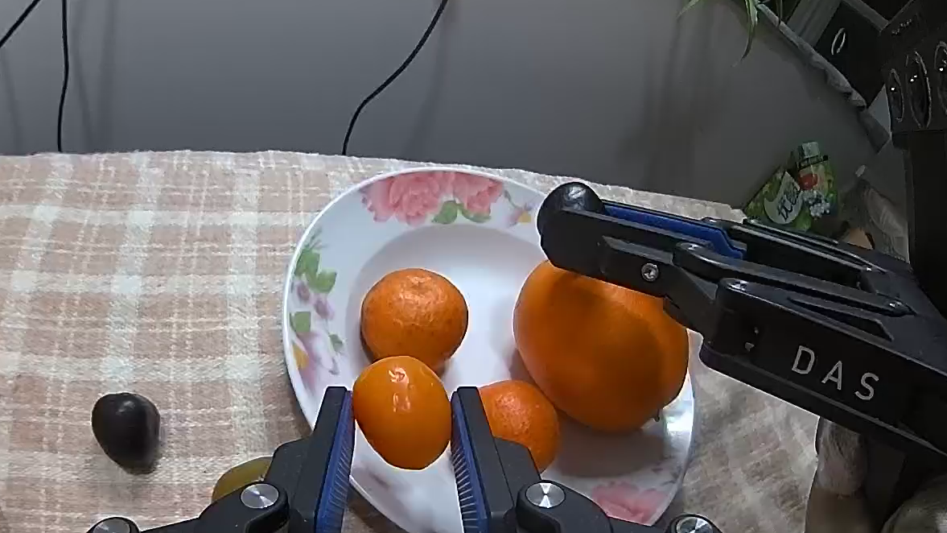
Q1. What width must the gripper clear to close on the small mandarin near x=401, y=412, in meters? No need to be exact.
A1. 0.02 meters wide.

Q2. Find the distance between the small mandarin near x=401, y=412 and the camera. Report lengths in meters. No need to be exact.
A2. Roughly 0.11 meters.

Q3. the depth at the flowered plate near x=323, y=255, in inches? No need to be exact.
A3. The depth is 7 inches.

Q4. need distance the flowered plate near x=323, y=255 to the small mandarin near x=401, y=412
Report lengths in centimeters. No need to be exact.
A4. Around 9 centimeters, point to point.

